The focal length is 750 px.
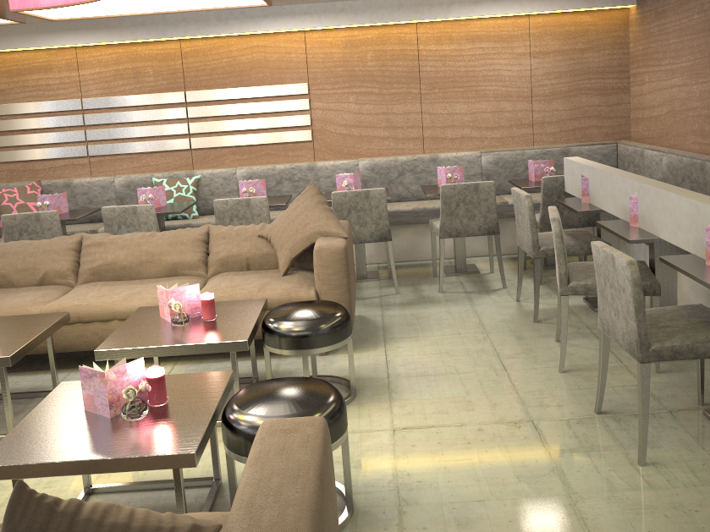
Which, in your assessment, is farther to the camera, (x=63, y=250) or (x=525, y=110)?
(x=525, y=110)

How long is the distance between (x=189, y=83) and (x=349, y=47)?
1.42 metres

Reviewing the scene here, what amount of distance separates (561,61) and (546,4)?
0.53m

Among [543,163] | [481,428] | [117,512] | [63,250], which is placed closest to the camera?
[117,512]

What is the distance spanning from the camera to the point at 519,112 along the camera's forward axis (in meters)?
6.42

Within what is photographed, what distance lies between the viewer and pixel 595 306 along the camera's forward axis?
462 centimetres

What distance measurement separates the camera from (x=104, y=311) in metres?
4.09

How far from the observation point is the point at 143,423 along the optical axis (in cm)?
248

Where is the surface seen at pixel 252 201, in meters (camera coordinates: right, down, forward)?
(-0.70, -0.44, 5.12)

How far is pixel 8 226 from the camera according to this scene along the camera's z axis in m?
5.16

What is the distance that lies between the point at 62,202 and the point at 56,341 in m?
2.00

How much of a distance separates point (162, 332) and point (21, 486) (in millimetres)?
2097

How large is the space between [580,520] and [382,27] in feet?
15.6

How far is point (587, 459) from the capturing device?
2.87 meters

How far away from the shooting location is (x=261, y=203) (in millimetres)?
5122

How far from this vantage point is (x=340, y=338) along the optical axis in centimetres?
344

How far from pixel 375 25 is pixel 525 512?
471cm

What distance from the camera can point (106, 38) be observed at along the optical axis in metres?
6.13

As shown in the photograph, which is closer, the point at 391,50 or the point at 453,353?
the point at 453,353

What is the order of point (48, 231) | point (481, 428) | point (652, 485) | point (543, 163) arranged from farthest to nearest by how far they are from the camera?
point (543, 163)
point (48, 231)
point (481, 428)
point (652, 485)

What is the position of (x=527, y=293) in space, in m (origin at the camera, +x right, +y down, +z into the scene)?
(1.17, 0.18, 5.08)

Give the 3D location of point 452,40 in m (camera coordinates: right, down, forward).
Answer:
(0.84, -1.94, 6.29)

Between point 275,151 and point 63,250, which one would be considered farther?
point 275,151
